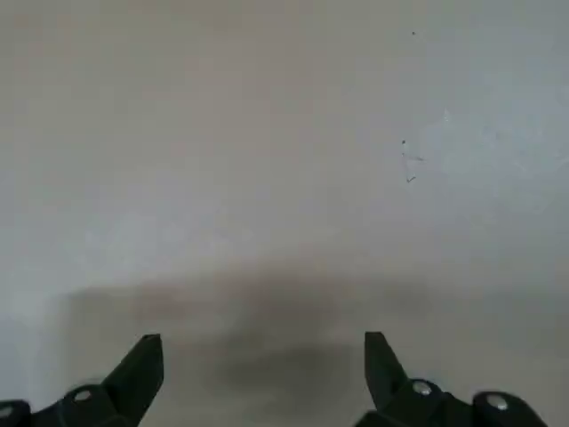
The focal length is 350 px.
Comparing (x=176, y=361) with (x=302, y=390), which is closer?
(x=302, y=390)

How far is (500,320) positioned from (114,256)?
1.066ft

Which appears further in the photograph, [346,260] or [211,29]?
[211,29]

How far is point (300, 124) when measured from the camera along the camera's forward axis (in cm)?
27.9

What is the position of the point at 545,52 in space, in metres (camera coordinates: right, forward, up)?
(0.176, 0.232, 0.110)

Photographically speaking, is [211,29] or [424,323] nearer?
[424,323]

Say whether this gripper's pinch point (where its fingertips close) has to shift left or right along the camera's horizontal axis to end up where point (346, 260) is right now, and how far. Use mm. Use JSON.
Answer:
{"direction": "right", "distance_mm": 55}

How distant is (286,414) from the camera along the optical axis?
10.79 inches

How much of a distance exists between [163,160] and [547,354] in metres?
0.330

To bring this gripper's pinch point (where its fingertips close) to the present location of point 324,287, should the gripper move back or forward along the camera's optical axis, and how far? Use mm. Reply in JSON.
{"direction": "forward", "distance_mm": 114}

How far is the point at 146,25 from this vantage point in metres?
0.325

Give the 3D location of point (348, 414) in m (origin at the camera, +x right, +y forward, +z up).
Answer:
(0.048, 0.260, -0.152)

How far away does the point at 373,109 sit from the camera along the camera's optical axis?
263 mm

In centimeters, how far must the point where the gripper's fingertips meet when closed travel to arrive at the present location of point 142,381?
5.5

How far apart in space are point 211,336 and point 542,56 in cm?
32.5

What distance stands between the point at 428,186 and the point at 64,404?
0.239 metres

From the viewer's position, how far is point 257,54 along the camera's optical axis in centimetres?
29.1

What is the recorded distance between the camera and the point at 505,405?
8.7cm

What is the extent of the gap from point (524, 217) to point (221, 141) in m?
0.237

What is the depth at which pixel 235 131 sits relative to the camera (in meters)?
0.295

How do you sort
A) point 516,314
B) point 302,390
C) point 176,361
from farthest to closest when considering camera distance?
point 176,361
point 302,390
point 516,314

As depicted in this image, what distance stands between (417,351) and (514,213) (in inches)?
4.65

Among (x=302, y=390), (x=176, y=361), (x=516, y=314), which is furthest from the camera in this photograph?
(x=176, y=361)

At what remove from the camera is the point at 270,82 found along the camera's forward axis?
0.287 meters

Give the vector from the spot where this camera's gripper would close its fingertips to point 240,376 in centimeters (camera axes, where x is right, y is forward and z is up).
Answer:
(-2.9, 13.1, -8.0)

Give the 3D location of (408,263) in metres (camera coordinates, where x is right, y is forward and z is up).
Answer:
(0.090, 0.252, -0.036)

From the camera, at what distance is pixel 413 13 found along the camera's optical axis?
0.257m
